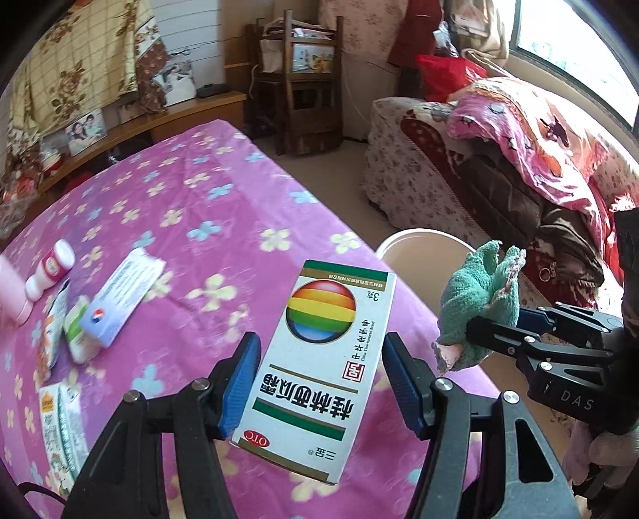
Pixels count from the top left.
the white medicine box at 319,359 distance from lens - 9.9 cm
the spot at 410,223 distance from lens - 87.4 cm
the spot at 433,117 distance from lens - 57.0 cm
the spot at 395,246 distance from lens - 43.3 cm
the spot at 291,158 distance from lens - 134.1 cm
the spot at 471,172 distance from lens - 51.0 cm
